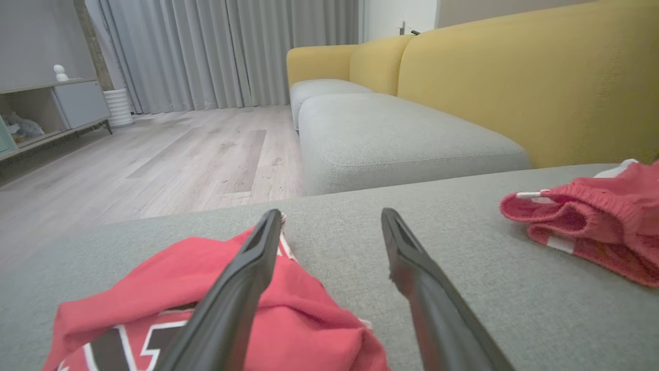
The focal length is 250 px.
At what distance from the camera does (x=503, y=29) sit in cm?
75.4

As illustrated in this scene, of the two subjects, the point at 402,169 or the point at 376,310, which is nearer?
the point at 376,310

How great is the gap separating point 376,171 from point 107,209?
1195 mm

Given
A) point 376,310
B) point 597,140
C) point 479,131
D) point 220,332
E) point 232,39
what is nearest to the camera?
point 220,332

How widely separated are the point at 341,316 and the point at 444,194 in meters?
0.259

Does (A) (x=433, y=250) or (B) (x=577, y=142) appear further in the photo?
(B) (x=577, y=142)

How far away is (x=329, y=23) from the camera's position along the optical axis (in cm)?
306.7

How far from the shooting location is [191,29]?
2.853 metres

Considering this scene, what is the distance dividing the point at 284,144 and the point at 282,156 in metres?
0.243

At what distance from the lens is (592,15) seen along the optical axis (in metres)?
0.520

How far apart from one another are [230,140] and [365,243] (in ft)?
6.317

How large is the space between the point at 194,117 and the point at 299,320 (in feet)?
10.547

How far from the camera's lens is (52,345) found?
0.461 feet

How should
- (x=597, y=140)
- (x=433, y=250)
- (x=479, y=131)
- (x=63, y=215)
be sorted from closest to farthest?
(x=433, y=250) < (x=597, y=140) < (x=479, y=131) < (x=63, y=215)

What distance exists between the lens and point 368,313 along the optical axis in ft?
0.588

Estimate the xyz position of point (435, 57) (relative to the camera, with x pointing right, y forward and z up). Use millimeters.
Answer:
(468, 1102, 618)

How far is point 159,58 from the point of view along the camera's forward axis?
2929 mm

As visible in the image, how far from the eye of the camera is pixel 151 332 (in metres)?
0.128

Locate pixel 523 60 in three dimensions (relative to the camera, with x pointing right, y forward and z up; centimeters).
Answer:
(53.8, 67.7, 37.9)

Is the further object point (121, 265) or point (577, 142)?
point (577, 142)

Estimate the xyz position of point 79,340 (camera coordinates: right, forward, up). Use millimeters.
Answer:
(-131, 124, -75)

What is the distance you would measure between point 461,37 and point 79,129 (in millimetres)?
2624

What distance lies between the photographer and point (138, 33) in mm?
2780
